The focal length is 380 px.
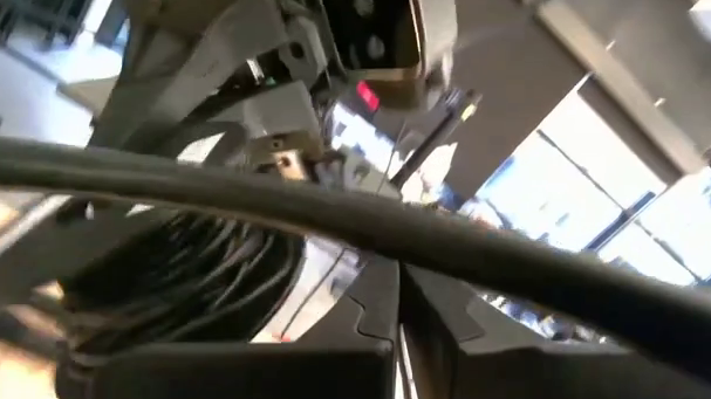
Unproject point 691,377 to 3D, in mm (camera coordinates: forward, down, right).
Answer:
(34, 17, 31)

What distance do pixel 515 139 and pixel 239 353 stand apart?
9.816 feet

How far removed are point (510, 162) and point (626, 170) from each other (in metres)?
0.900

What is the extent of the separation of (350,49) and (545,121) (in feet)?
9.725

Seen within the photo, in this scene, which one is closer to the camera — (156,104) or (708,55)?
(156,104)

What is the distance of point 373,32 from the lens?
0.150 m

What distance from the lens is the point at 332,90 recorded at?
0.172 m

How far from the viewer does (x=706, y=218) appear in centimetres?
294.3

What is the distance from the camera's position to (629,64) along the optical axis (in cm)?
251.3

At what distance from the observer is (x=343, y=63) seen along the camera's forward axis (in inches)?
6.41

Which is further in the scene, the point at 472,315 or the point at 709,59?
the point at 709,59

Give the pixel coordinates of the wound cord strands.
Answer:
[182, 267]

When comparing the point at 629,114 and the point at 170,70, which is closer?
the point at 170,70

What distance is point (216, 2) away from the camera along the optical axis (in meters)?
0.124

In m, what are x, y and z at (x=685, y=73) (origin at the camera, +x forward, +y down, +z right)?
(2.516, -0.871, 2.274)

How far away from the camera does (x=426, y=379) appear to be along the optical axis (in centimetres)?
7.5

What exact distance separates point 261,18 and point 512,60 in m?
2.803

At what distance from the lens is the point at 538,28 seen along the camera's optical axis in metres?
2.467
